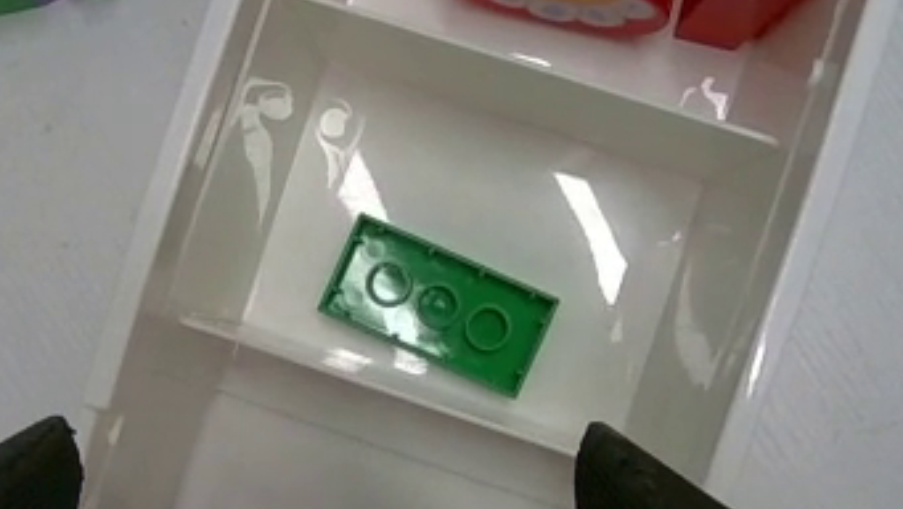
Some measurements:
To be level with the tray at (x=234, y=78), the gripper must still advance 12.0 cm.
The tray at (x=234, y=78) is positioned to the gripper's left.
